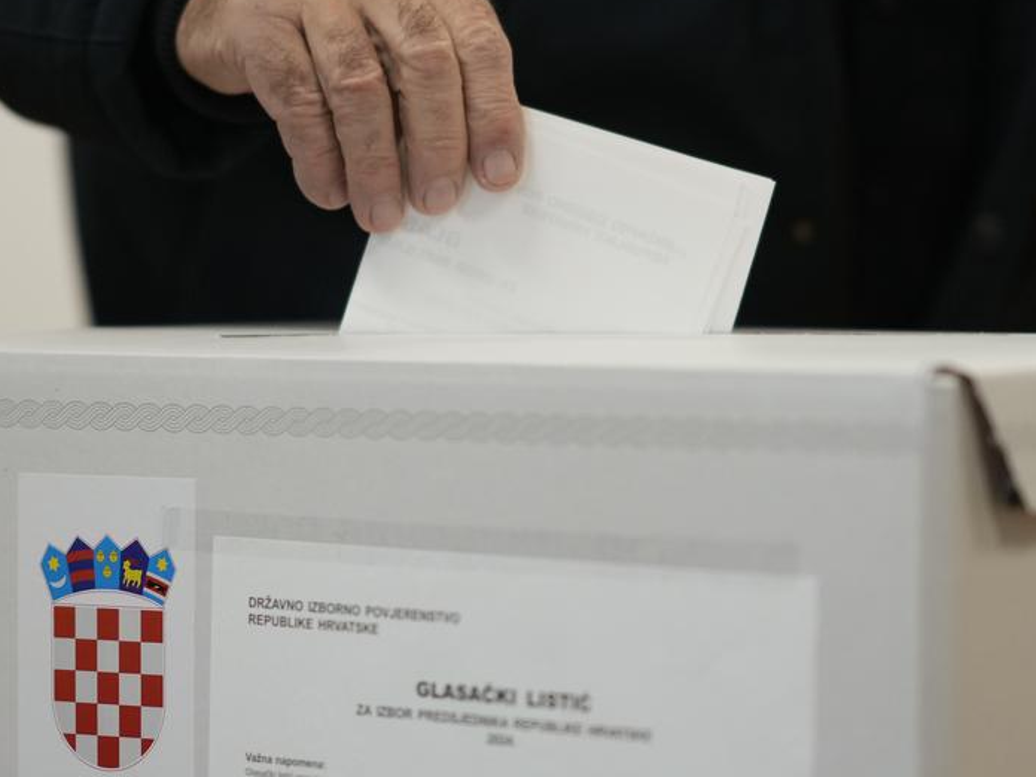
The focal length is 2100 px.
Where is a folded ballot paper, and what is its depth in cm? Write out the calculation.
Location: (572, 247)
Opposite edges: (355, 286), (765, 215)
Size in pixels = sqrt((765 - 355)^2 + (286 - 215)^2) = 416 px
Physical size ≈ 14.5 cm
Depth = focal length * physical size / size in pixels = 2100 * 14.5 / 416 = 73.2 cm
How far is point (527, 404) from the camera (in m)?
0.610
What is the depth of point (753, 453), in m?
0.589
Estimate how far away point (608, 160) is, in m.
0.727
